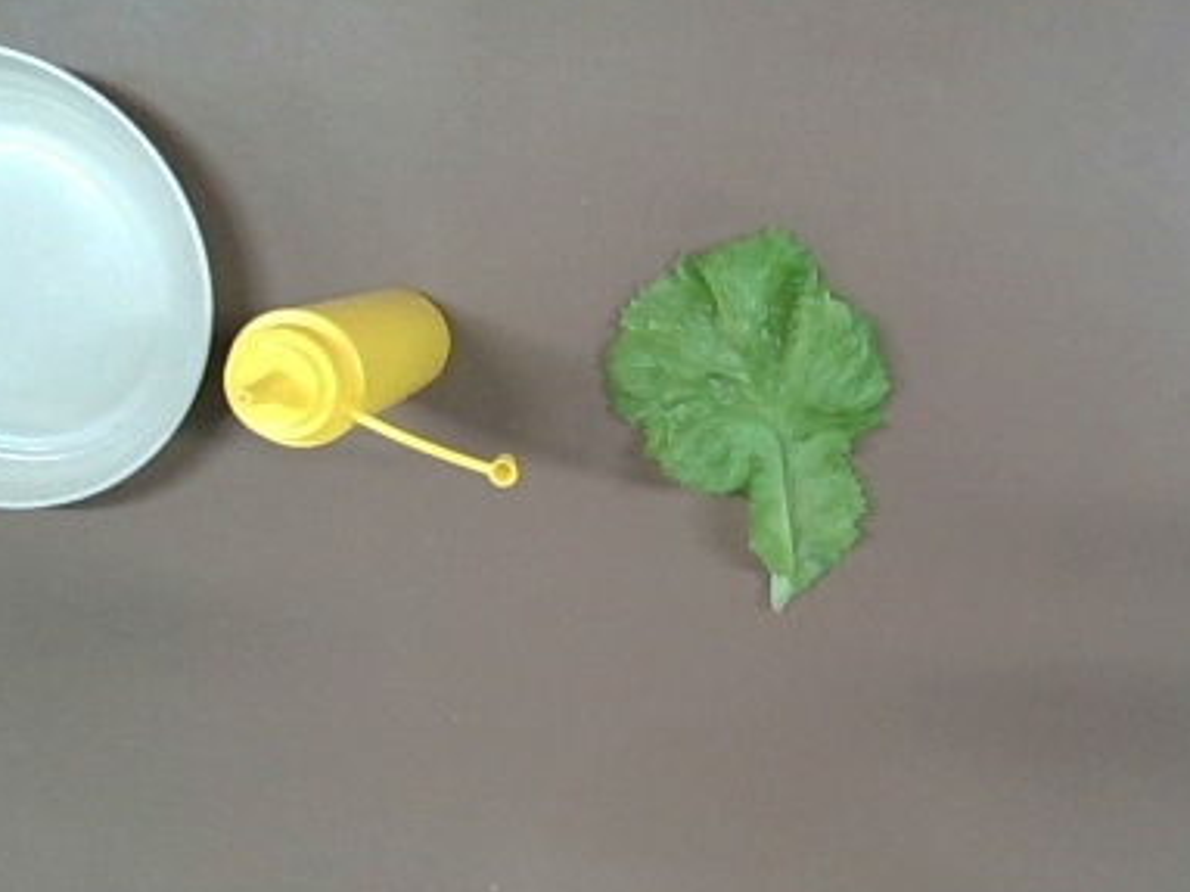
### When the yellow squeeze bottle located at x=343, y=365 is moved to the green lettuce leaf located at x=753, y=380, does it go right or left in the photo?
right

### Based on the photo, is the green lettuce leaf located at x=753, y=380 narrow enough to grip with fingers that open to 300 mm? (Y/N)
Y

